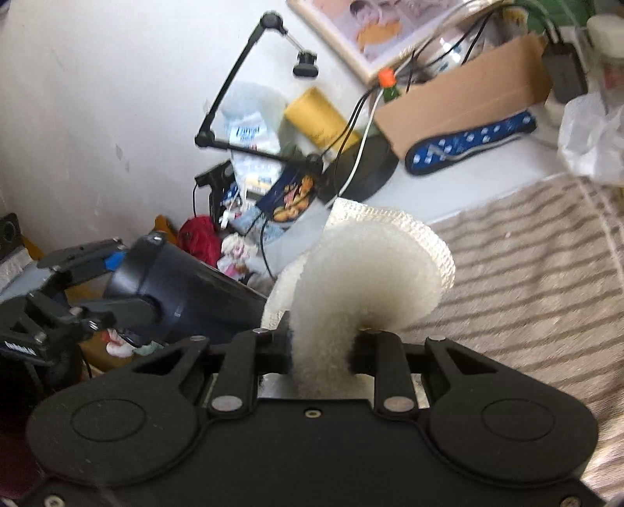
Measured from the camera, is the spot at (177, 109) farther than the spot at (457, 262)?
yes

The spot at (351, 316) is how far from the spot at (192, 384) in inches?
2.2

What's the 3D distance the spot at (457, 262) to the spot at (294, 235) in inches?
12.7

